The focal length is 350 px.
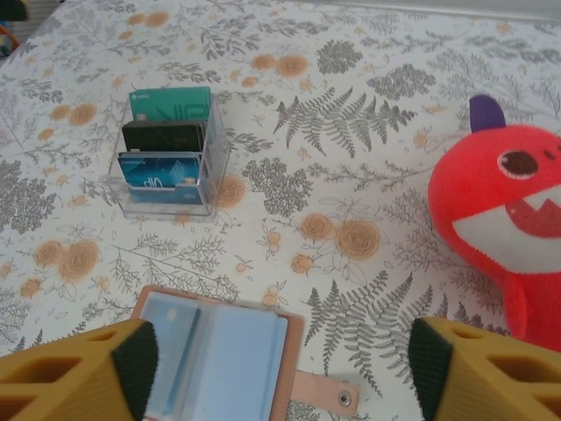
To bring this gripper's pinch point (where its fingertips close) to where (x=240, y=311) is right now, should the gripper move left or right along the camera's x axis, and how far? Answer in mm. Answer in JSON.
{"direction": "left", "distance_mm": 36}

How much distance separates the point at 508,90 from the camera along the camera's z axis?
36.9cm

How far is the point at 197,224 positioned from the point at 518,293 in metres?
0.282

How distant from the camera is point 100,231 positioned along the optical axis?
37.8cm

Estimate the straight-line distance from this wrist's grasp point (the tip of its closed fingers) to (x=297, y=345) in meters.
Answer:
0.209

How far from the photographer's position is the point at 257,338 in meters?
0.284

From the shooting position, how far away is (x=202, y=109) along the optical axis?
35.3 centimetres

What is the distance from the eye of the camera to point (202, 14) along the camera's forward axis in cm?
53.2

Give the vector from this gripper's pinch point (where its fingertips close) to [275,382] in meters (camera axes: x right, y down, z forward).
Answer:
(-0.005, 0.102, 0.178)

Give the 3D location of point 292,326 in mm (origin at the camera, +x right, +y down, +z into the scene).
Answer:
(9, 99, 294)

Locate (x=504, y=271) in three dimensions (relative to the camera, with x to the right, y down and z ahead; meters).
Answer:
(0.152, 0.042, 0.234)

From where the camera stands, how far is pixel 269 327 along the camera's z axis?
0.942ft

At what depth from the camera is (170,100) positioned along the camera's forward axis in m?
0.357

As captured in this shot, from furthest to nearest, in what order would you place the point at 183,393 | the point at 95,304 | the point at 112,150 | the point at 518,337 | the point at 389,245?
1. the point at 112,150
2. the point at 95,304
3. the point at 389,245
4. the point at 183,393
5. the point at 518,337

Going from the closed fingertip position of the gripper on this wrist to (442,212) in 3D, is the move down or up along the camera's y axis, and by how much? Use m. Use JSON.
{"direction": "up", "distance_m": 0.032}

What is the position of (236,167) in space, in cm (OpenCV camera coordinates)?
(-5.0, -4.8, 38.6)

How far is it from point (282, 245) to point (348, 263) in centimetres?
6.4

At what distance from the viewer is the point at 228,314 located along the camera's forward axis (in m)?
0.296

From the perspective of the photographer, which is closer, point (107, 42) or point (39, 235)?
point (39, 235)

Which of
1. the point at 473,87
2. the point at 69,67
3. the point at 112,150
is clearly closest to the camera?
the point at 473,87

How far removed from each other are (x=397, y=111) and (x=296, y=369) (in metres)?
0.284

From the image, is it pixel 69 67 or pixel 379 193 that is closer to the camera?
pixel 379 193

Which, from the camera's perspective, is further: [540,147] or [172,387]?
[172,387]

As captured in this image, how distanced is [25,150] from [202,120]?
0.951ft

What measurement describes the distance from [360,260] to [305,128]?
6.54 inches

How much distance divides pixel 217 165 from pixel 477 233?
25.0cm

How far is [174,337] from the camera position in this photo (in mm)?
301
